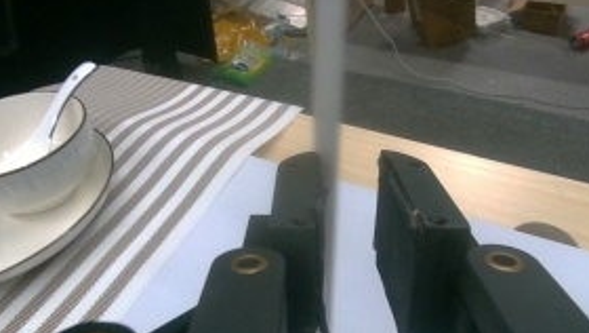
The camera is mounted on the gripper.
What's farther from the viewpoint: the spot at (457, 260) or the spot at (402, 62)? The spot at (402, 62) is deeper.
How much farther than the spot at (179, 186) is the spot at (388, 81) from the camera? The spot at (388, 81) is 128 cm farther back.
What's the range from the camera to the spot at (226, 83)? Estimated at 172 cm.
How far is the spot at (125, 9) from me, looking through this camera? Roughly 145 cm from the viewpoint.
How far is the spot at (533, 72) from me, looking through this camera? Close to 165 cm.
Between the spot at (402, 62) and the spot at (226, 83), what's the distance? 69 cm
